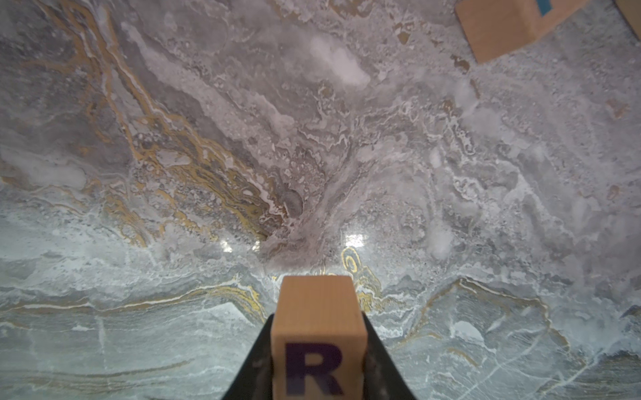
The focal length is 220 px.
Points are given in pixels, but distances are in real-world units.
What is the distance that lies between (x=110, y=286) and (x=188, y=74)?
120 millimetres

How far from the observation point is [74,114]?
0.11 m

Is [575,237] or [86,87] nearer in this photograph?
[86,87]

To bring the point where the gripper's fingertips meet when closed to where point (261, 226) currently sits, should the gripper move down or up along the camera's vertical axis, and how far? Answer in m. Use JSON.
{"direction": "up", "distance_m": 0.035}

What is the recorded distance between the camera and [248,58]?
0.355ft

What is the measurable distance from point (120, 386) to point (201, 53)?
196 mm

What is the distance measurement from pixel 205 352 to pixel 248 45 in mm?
169

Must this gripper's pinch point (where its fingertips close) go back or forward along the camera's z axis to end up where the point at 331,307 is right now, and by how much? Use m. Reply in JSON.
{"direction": "back", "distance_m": 0.018}

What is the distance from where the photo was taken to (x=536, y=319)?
0.16 meters

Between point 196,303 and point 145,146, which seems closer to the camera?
point 145,146

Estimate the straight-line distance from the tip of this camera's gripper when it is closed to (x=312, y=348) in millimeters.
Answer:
28

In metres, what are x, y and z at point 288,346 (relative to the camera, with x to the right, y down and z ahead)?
(-0.009, 0.042, 0.068)

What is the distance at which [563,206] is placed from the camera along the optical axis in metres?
0.14

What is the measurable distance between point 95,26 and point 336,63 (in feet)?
0.36

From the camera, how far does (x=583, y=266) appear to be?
149 millimetres

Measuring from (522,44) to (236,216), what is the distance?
150 millimetres

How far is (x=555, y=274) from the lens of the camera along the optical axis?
149 mm

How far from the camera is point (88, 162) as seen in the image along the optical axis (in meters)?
0.11

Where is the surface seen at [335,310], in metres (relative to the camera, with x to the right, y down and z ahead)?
(0.006, 0.036, 0.076)

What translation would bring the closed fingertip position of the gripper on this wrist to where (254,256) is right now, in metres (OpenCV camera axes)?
(-0.037, -0.018, 0.036)

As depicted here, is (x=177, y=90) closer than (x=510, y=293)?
Yes

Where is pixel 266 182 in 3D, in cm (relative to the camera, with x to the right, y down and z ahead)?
(-2.8, -0.7, 12.2)

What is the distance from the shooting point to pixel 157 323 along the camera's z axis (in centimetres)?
13.6

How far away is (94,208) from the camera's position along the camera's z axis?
0.12 meters

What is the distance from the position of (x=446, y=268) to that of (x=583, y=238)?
9.2cm
